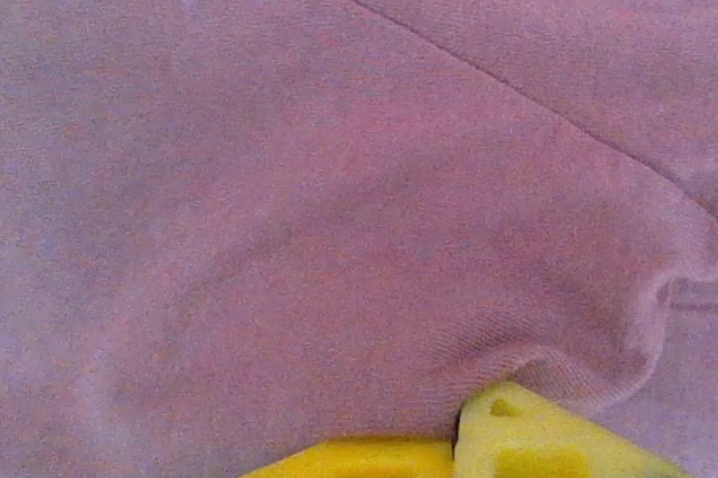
> is the maroon cloth @ x=366, y=113 more right than the gripper fingers
No.
> Could you estimate how far the maroon cloth @ x=366, y=113 is from the camera? Report lengths in meters.
0.101 meters.
> Camera frame question: should the TCP go up or down to point at the maroon cloth @ x=366, y=113?
Up.
